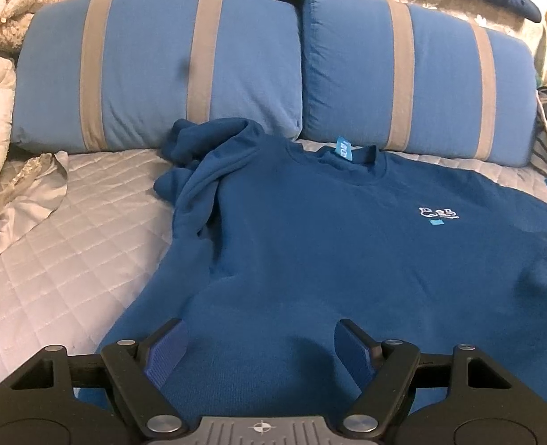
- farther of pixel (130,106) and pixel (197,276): pixel (130,106)
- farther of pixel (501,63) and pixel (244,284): pixel (501,63)
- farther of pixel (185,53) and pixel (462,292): pixel (185,53)
